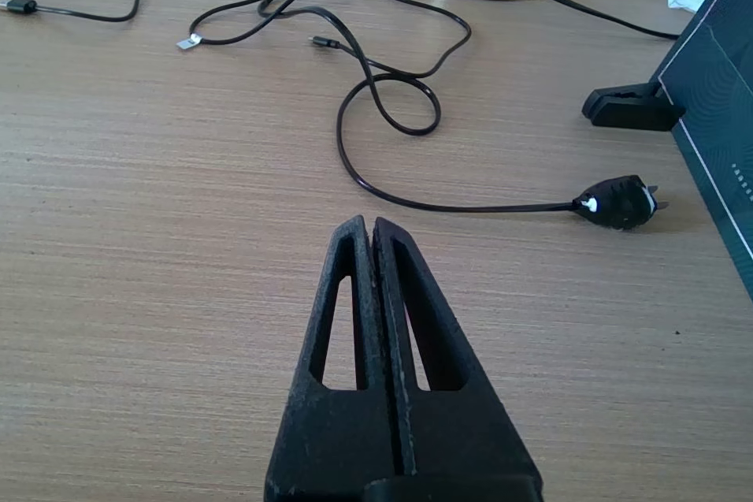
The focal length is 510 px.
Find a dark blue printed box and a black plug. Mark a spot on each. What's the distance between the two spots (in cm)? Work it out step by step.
Dark blue printed box: at (743, 71), depth ≈ 29.1 cm
Black plug: at (617, 203), depth ≈ 28.9 cm
Difference across the image ≈ 10.7 cm
Depth difference = 29.1 - 28.9 = 0.2 cm
Straight-line distance = √(difference across the image² + depth difference²) = √(10.7² + 0.2²) = 10.7 cm
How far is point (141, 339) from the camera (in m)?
0.248
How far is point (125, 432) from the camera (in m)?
0.223
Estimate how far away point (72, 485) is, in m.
0.209
